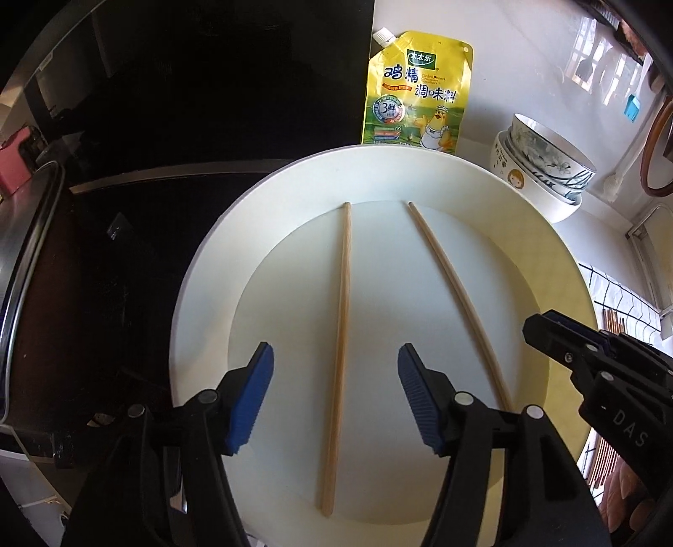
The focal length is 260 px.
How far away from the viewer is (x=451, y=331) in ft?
0.566

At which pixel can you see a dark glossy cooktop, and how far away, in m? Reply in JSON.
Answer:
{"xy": [189, 84], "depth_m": 0.176}

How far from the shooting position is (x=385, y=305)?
0.180m

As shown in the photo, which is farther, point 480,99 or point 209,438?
point 480,99

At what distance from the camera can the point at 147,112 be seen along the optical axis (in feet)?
0.647

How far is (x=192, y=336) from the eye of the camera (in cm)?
12.5

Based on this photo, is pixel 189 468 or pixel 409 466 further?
pixel 409 466

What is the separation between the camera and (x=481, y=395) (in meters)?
0.151

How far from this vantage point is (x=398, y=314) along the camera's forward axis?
17.8 cm

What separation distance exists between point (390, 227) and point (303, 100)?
150 millimetres

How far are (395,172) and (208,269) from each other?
0.537 ft

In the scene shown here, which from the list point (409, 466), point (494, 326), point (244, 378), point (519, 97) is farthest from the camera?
point (519, 97)

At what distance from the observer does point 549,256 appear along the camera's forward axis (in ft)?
0.538

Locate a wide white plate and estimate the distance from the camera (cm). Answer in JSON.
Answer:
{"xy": [197, 303], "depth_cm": 13.3}

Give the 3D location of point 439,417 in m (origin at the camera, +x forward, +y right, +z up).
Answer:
(0.069, 0.033, -0.043)

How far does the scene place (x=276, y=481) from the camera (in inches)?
4.75

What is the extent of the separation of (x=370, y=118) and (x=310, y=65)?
109mm

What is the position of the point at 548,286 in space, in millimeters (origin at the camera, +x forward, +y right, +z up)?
(171, 187, -4)

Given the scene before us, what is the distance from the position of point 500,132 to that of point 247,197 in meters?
0.300
